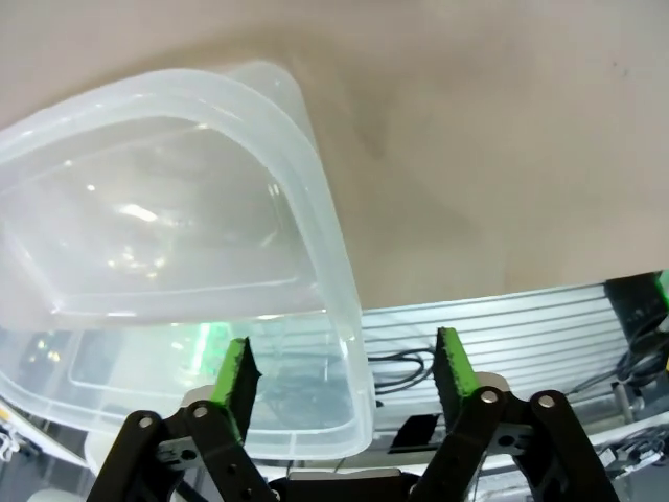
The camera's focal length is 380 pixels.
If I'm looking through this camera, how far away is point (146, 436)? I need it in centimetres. I'd say 8.8 centimetres.
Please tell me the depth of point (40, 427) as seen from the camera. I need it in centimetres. I'd estimate 102.2 centimetres.
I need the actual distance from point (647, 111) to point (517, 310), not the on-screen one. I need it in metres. They're about 0.368 metres apart.
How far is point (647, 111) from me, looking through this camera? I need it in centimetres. I'd estimate 14.1 centimetres.
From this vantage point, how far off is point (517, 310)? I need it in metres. About 0.469 metres from the camera.
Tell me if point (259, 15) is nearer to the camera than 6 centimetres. no
